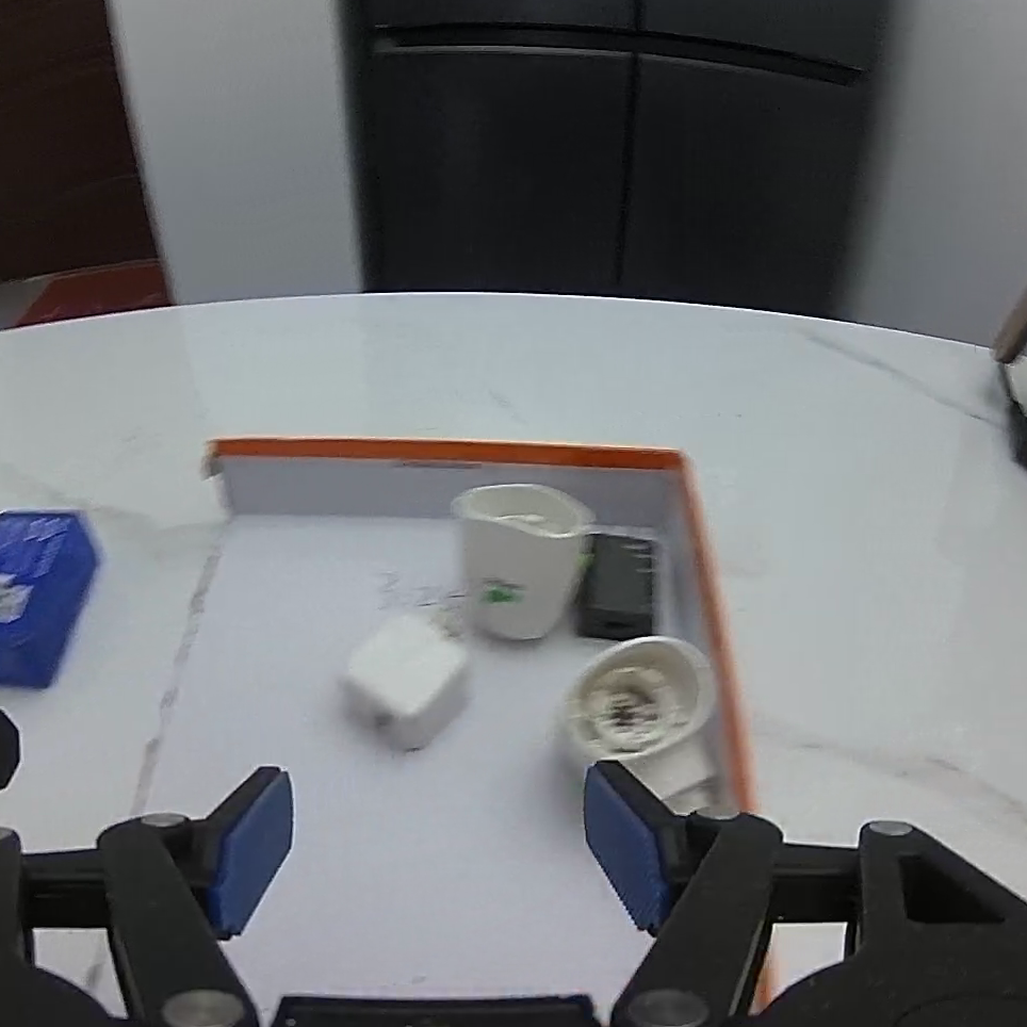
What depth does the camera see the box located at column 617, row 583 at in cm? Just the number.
34.2
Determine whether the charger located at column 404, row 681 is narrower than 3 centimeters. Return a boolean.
False
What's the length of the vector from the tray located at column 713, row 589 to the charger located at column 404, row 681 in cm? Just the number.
12.7
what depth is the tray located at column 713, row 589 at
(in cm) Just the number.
30.3
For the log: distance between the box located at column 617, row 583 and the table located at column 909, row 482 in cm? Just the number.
22.8
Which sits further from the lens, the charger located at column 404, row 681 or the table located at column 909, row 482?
table
